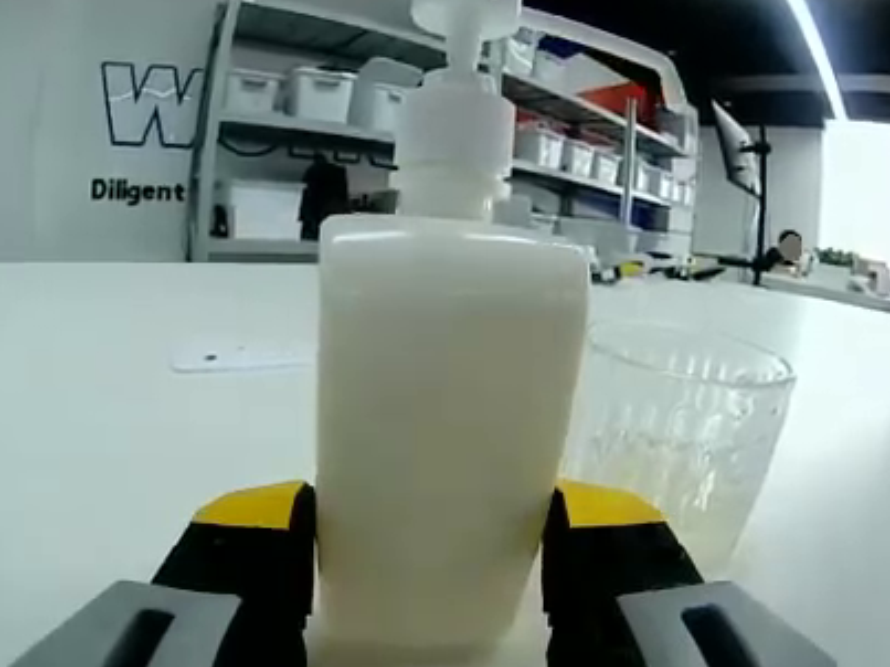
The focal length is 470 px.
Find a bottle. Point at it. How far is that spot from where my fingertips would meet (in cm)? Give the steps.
Where the fingertips would meet: at (414, 463), depth ≈ 12.4 cm
Bottle: at (449, 312), depth ≈ 8.7 cm
Ahead = object depth − fingertip depth = 8.7 − 12.4 = -3.7 cm
Right of the fingertips ≈ 0.7 cm
Down from the fingertips ≈ -4.5 cm
Total distance = √(ahead² + right² + down²) = √((-3.7)² + 0.7² + (-4.5)²) = 5.9 cm
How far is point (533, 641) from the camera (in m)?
0.11
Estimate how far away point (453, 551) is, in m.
0.10
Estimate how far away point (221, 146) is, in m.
2.26
